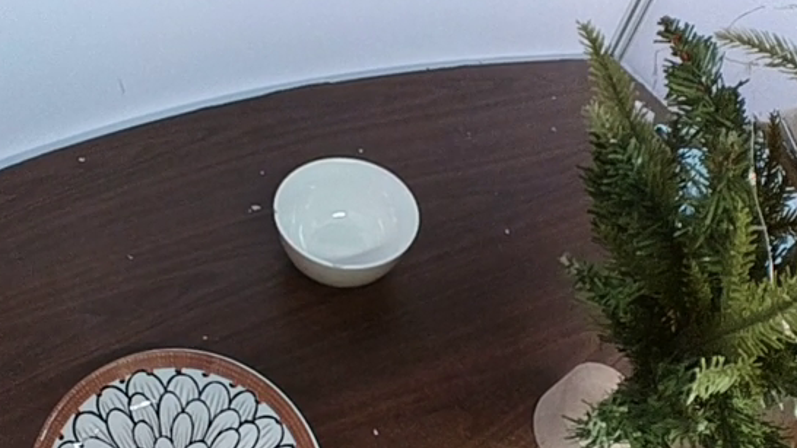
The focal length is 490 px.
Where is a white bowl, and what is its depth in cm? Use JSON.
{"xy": [348, 219], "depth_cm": 43.7}
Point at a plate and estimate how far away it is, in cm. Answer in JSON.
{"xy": [162, 428], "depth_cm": 31.3}
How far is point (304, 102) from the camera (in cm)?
55.6
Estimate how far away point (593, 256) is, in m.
0.498
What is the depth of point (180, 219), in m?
0.429
